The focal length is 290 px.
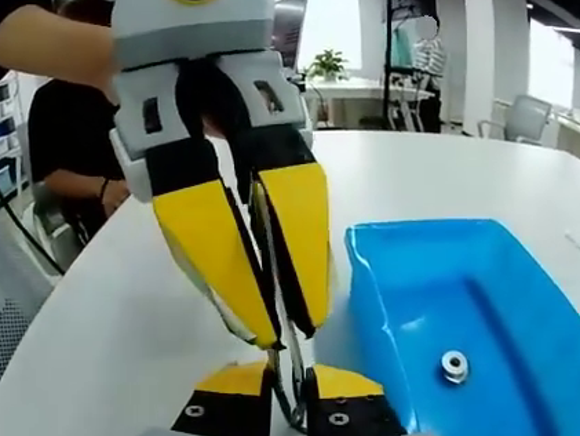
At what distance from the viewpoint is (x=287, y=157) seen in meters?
0.092

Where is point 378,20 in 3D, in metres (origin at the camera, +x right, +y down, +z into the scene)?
(1.292, -2.964, 3.454)

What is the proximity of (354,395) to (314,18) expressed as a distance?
453.5 cm

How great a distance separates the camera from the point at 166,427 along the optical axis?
112 millimetres

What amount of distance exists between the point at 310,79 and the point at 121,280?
9.649 feet

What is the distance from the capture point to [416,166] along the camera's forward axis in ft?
1.379

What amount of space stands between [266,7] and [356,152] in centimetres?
39.6

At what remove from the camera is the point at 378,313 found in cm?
12.0

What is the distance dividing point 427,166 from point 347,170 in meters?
0.137

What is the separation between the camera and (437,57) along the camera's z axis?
192.1 cm

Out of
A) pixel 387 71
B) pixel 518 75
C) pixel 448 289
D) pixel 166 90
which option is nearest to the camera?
pixel 166 90

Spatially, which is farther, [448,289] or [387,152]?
[387,152]

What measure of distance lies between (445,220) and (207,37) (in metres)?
0.180

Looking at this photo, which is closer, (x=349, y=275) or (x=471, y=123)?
(x=349, y=275)

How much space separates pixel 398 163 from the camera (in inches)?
17.07

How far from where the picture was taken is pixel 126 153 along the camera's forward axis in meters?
0.088

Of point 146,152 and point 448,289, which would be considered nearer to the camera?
point 146,152

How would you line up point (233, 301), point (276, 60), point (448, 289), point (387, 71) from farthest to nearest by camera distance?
point (387, 71), point (448, 289), point (276, 60), point (233, 301)

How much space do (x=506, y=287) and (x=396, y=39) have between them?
6.033 ft

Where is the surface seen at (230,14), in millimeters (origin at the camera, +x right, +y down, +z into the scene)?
(-27, -92, 106)

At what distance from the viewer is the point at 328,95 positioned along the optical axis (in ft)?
6.464

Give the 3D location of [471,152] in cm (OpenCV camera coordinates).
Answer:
(37.4, -14.0, 50.6)

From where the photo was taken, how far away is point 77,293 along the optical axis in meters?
0.200
